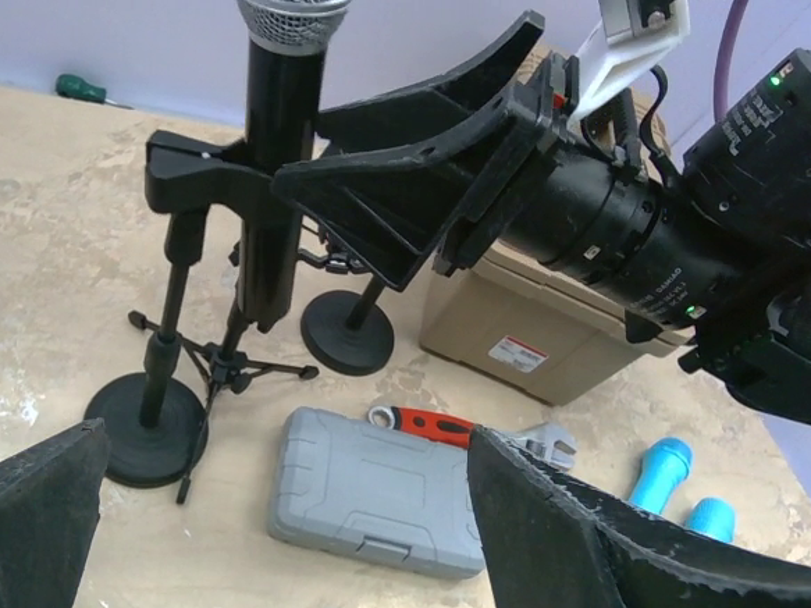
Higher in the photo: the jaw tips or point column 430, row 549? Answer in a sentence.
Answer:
In the photo, the jaw tips appear higher than point column 430, row 549.
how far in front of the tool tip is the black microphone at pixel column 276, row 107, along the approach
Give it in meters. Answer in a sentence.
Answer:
Depth-wise, along the approach, the black microphone at pixel column 276, row 107 lies in front of the fingers by 0.185 meters.
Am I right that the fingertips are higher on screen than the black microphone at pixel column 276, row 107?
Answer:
No.
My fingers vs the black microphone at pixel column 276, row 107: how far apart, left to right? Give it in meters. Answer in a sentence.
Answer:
Laterally, the black microphone at pixel column 276, row 107 lies away from the gripper tips by 0.012 meters to the left.
